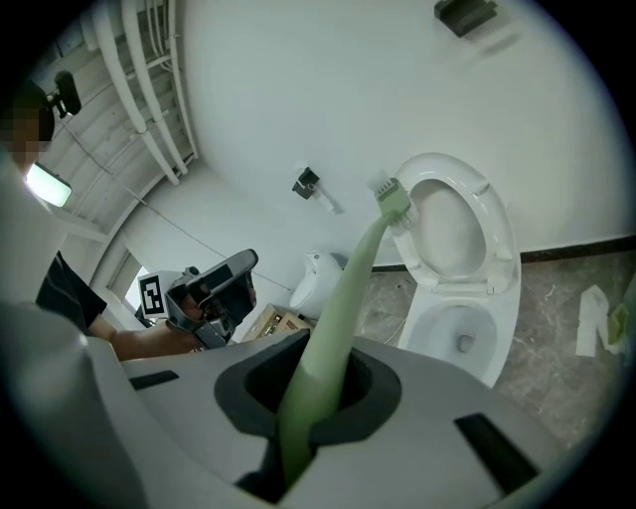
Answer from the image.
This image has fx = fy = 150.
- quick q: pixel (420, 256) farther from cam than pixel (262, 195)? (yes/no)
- no
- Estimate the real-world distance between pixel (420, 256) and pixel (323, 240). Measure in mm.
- ~1191 millimeters
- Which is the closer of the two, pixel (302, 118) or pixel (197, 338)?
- pixel (197, 338)
